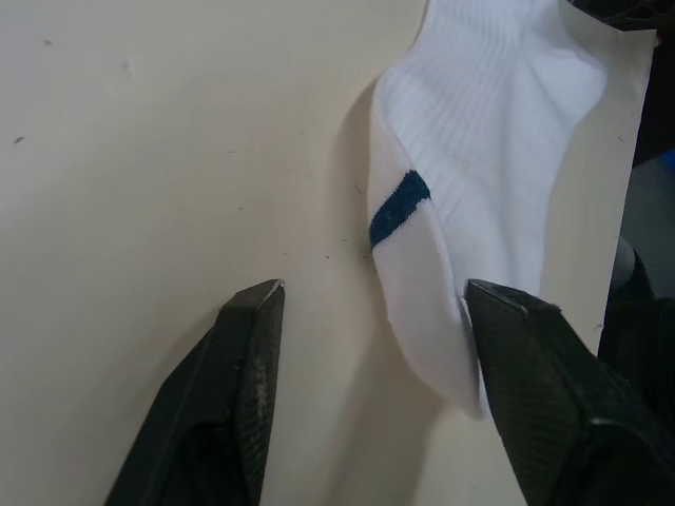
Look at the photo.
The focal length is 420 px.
Estimate the camera's range to the spot at (273, 188).
A) 0.25 metres
B) 0.11 metres
-> B
Estimate the camera's range to the spot at (478, 293).
A) 0.09 metres
B) 0.13 metres
-> A
Estimate the camera's range to the spot at (230, 333).
A) 0.13 metres
B) 0.07 metres
C) 0.50 metres
D) 0.26 metres
-> B
Estimate the camera's range to the spot at (299, 459).
A) 0.04 metres
B) 0.09 metres
-> B
Estimate the camera's range to the spot at (452, 45).
A) 0.16 metres
B) 0.09 metres
-> A
